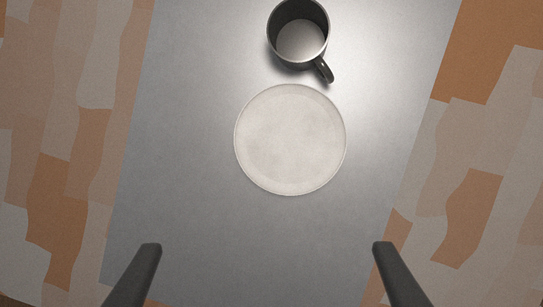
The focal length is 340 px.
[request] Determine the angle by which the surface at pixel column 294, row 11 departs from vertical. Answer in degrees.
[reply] about 0°
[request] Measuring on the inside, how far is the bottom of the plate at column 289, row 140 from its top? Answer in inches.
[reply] about 0.4 in
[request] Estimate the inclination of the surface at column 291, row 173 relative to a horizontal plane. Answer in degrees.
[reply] about 0°
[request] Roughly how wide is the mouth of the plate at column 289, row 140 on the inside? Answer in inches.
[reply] about 6.0 in
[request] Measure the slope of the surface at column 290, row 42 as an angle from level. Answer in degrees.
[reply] about 0°
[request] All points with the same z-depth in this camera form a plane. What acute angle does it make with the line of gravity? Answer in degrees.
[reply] about 80°
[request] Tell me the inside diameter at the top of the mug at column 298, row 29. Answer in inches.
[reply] about 2.6 in
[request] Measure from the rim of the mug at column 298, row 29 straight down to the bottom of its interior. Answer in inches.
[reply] about 3.4 in
